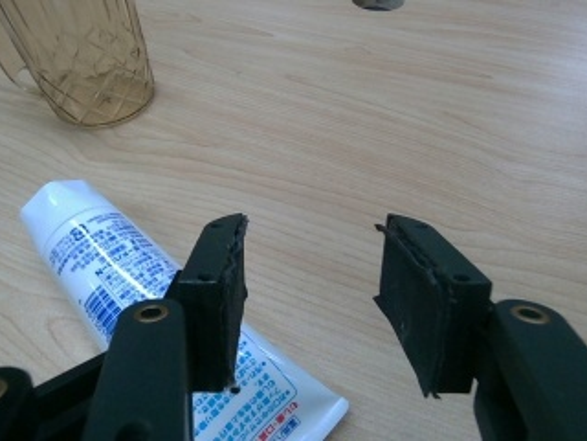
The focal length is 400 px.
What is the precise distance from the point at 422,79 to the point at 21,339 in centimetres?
29.1

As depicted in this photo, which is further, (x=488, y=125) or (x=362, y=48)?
(x=362, y=48)

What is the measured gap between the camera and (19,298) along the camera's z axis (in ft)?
0.589

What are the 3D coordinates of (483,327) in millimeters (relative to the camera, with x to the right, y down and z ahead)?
(34, 19, 73)

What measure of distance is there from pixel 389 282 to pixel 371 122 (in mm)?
183

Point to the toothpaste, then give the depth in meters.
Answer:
(107, 267), 0.151 meters

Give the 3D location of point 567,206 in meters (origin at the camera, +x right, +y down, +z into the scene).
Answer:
(0.148, -0.007, 0.218)

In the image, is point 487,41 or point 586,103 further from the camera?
point 487,41

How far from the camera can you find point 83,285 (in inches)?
5.87

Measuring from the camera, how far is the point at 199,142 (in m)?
0.249

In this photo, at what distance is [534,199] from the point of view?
222 millimetres

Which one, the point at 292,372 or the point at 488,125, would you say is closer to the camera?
the point at 292,372

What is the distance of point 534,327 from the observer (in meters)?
0.066

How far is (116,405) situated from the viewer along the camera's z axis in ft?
0.166

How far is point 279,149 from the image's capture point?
0.245 metres

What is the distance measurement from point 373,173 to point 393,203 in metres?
0.024

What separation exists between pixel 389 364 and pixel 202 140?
0.555 feet

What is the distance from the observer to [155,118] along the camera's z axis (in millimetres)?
263
